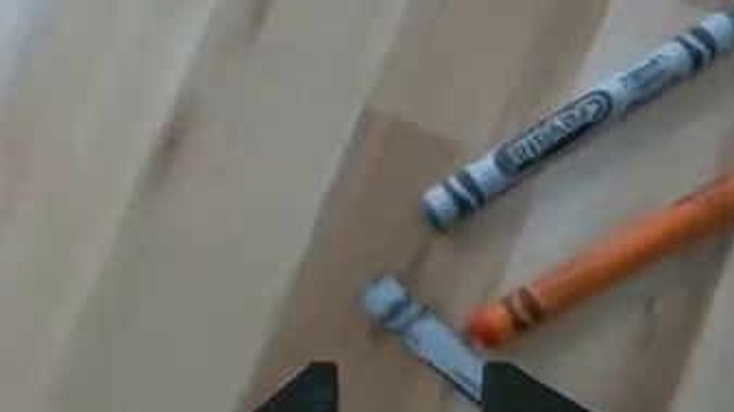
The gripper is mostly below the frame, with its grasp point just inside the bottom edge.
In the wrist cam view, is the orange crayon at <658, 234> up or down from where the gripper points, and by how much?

0.012 m up

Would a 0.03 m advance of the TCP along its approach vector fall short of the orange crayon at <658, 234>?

Yep

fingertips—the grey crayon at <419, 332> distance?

Around 0.044 m

